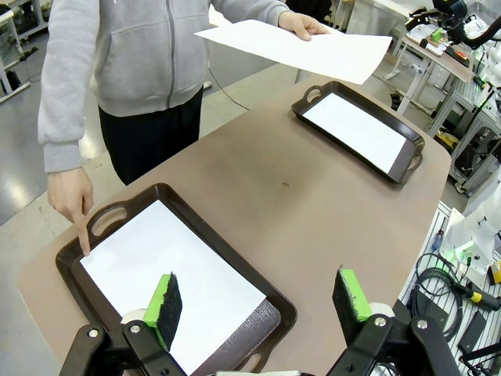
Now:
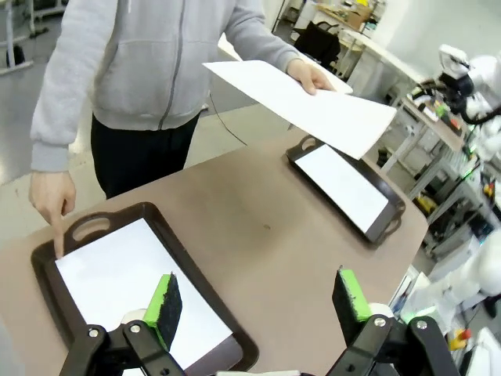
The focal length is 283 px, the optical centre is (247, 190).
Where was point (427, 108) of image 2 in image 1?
[430, 44]
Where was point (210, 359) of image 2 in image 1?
[248, 327]
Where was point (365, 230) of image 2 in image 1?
[387, 171]
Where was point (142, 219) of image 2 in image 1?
[158, 201]
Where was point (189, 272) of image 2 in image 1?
[212, 244]
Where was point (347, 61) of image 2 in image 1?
[341, 13]
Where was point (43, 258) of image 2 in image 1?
[67, 261]
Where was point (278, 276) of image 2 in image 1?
[304, 231]
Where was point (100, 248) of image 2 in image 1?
[121, 237]
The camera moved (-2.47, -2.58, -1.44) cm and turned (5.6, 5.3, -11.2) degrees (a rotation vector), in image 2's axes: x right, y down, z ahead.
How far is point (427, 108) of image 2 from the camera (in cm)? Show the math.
Same point in image 1: (430, 44)
Lens distortion: too large to triangulate
Depth by eye ≈ 189.9 cm
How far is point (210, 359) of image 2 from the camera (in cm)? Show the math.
Same point in image 1: (248, 327)
Lens distortion: too large to triangulate
Depth by eye ≈ 43.6 cm
